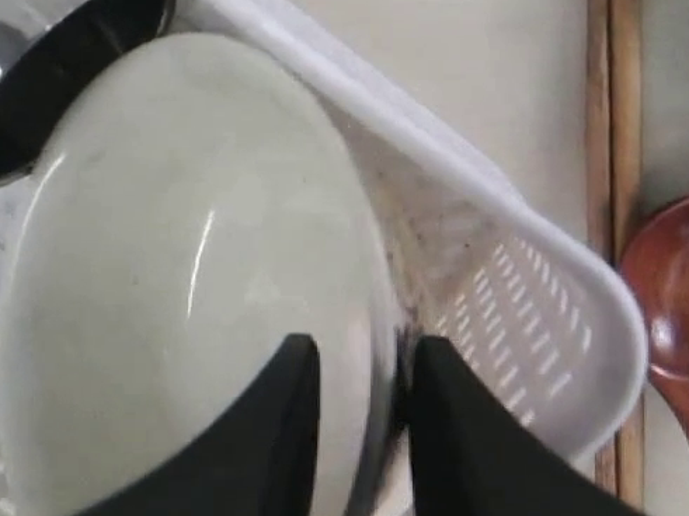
Prompt: What is the distance between the camera and the surface at (641, 174)?
(A) 3.8 in
(B) 7.1 in
Response: B

Prompt: Verify: the surface at (525, 497) has smaller depth from the camera than the surface at (439, 59).
(A) Yes
(B) No
Response: A

Prompt: what depth is the surface at (472, 380) at
(A) 2.0 in
(B) 3.9 in
(C) 1.0 in
Response: B

Prompt: Distance of the surface at (679, 225) from the lens?
(A) 1.5 in
(B) 6.7 in
(C) 3.2 in
Response: B

